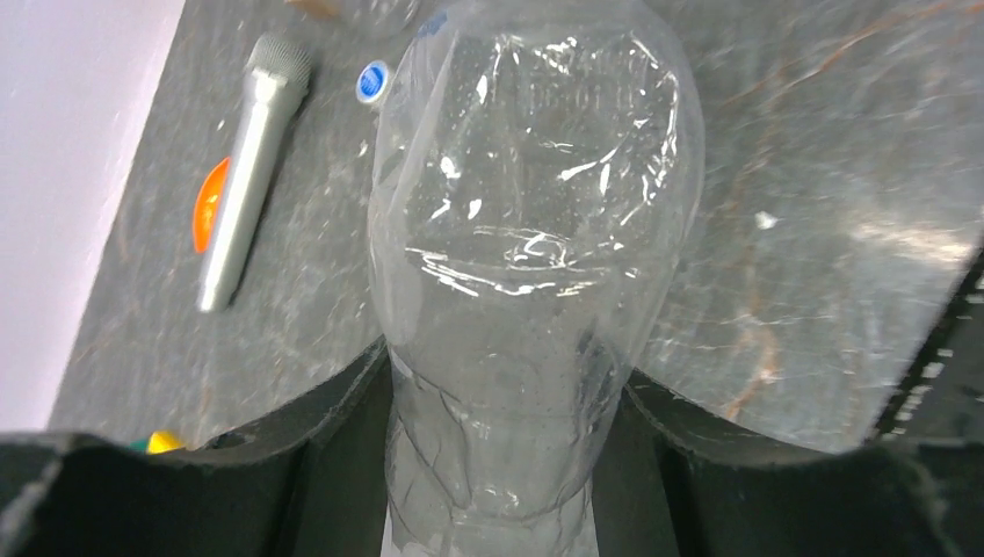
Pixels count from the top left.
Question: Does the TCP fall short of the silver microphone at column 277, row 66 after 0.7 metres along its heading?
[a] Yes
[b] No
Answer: [b]

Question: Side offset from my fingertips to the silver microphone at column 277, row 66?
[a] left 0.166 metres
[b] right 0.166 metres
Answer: [a]

